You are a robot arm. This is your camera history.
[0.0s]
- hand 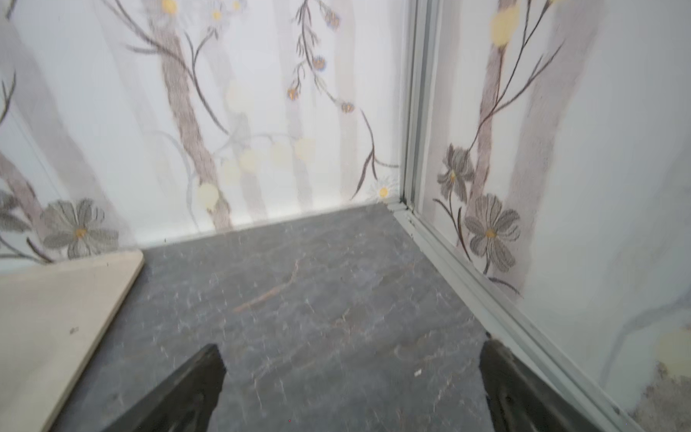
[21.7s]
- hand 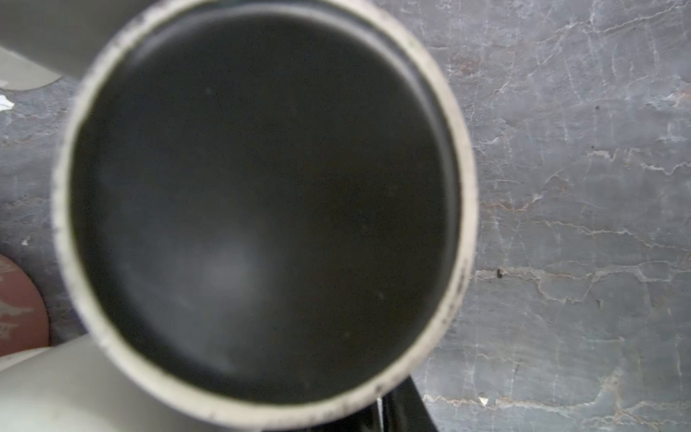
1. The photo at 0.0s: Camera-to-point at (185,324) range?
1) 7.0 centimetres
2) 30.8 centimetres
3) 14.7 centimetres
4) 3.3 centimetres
2)
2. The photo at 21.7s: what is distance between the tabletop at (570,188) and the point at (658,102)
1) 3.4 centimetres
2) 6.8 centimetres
2)
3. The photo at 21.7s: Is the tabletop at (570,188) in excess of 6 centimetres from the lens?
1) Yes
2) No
1)
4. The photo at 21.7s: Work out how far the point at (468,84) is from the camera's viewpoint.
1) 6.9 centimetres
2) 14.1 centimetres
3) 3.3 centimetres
2)
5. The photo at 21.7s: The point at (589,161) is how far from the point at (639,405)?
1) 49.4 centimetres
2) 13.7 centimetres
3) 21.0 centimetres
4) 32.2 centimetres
2)
